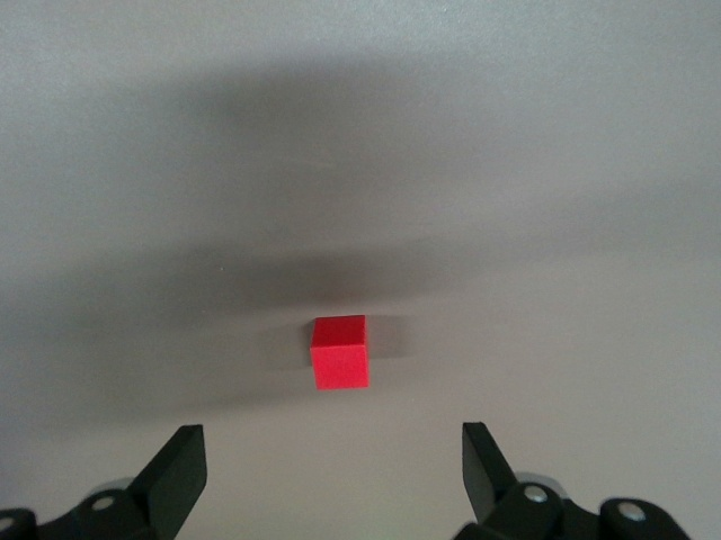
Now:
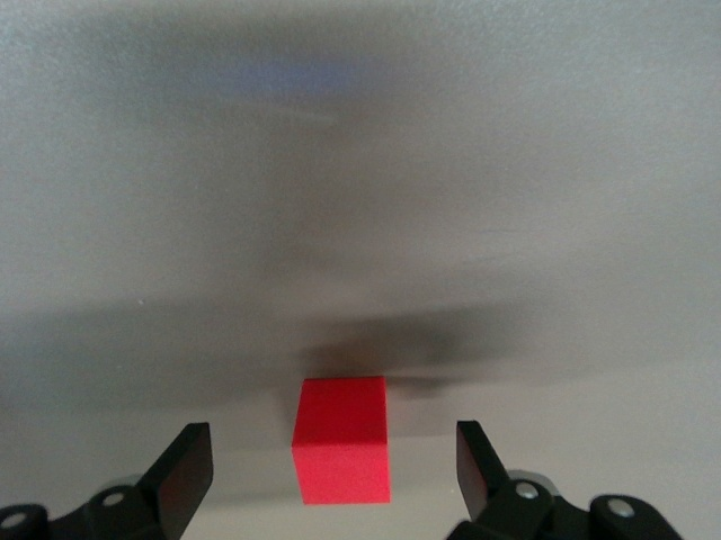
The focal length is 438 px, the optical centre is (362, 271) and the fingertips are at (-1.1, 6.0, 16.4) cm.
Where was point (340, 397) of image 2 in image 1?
[339, 325]
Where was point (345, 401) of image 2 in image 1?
[342, 327]
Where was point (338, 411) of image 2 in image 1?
[338, 331]
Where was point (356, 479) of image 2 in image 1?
[348, 370]
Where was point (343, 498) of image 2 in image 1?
[341, 384]
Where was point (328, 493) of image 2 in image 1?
[331, 380]
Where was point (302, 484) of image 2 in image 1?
[315, 373]
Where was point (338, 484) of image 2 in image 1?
[337, 373]
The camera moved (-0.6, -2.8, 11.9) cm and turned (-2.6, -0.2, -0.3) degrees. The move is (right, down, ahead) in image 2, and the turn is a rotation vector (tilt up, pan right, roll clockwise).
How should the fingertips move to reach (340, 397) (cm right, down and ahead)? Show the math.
In image 1: (339, 325)
Lens distortion: small
Without the rotation = (339, 325) rotated by (2.6, 0.2, 0.3) degrees = (340, 305)
Parallax in y = 305 − 397 = -92 px
Pixels from centre = 305 − 271 = 34 px
Depth = (focal length × move down − pixels from centre × move ahead) ÷ parallax = (438 × (-2.8) − 34 × 11.9) ÷ (-92) = (-1226.4 − 404.6) ÷ (-92) = -1631 ÷ (-92) = 17.7 cm
Right of the camera = (x − centre x) × depth ÷ focal length = (340 − 362) × 17.7 ÷ 438 = -0.9 cm
Down from the camera = (y − centre y) × depth ÷ focal length = (397 − 271) × 17.7 ÷ 438 = 5.1 cm
Offset = (right, down, depth) − fingertips = (-0.9, 5.1, 17.7) − (-1.1, 6.0, 16.4) = (0.2, -0.9, 1.3) cm
Between the fingers? no
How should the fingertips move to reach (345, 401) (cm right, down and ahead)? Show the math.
In image 1: (342, 327)
Lens distortion: small
Without the rotation = (342, 327) rotated by (2.6, 0.2, 0.3) degrees = (343, 307)
Parallax in y = 307 − 401 = -94 px
Pixels from centre = 307 − 271 = 36 px
Depth = (focal length × move down − pixels from centre × move ahead) ÷ parallax = (438 × (-2.8) − 36 × 11.9) ÷ (-94) = (-1226.4 − 428.4) ÷ (-94) = -1654.8 ÷ (-94) = 17.6 cm
Right of the camera = (x − centre x) × depth ÷ focal length = (345 − 362) × 17.6 ÷ 438 = -0.7 cm
Down from the camera = (y − centre y) × depth ÷ focal length = (401 − 271) × 17.6 ÷ 438 = 5.2 cm
Offset = (right, down, depth) − fingertips = (-0.7, 5.2, 17.6) − (-1.1, 6.0, 16.4) = (0.4, -0.8, 1.2) cm
Between the fingers? maybe
